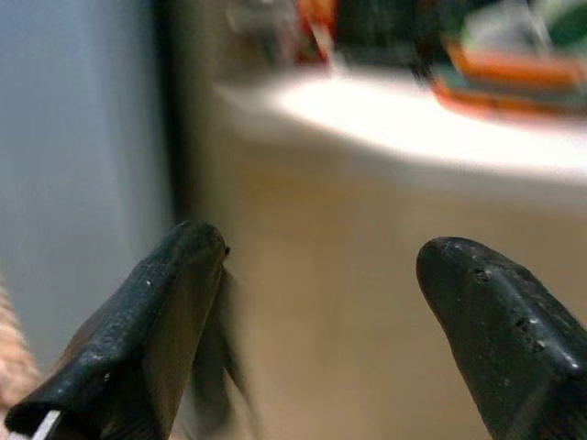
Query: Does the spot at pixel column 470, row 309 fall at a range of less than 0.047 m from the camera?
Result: no
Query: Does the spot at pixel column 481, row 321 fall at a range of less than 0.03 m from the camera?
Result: no
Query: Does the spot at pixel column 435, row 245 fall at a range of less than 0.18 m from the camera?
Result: yes
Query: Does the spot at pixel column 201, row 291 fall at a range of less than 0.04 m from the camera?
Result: no
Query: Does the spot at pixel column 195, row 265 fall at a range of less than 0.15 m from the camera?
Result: yes
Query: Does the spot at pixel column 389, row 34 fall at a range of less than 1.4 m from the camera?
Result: yes
